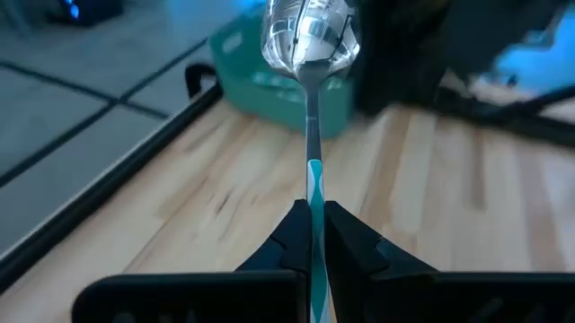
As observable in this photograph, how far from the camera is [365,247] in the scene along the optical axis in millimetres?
69

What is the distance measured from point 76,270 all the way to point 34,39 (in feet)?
10.681

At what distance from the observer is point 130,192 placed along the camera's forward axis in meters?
0.409

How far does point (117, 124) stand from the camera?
5.904ft

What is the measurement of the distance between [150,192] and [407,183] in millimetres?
378

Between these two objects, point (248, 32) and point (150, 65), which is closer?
point (248, 32)

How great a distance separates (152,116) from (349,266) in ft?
6.695

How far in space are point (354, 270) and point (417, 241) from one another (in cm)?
35.0

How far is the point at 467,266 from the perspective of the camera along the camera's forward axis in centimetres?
35.1

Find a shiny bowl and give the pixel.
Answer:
[310, 37]

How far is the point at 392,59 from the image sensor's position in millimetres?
166

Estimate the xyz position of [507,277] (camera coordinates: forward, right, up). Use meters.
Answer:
(0.035, 0.027, -0.014)

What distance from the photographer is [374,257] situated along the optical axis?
2.52 inches

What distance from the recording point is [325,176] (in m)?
0.445

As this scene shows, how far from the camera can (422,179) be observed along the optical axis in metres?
0.447

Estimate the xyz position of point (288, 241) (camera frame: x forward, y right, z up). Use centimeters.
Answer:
(7.2, 0.0, -1.9)

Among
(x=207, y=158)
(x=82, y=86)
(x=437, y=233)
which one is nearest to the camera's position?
(x=437, y=233)

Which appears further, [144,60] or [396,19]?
[144,60]
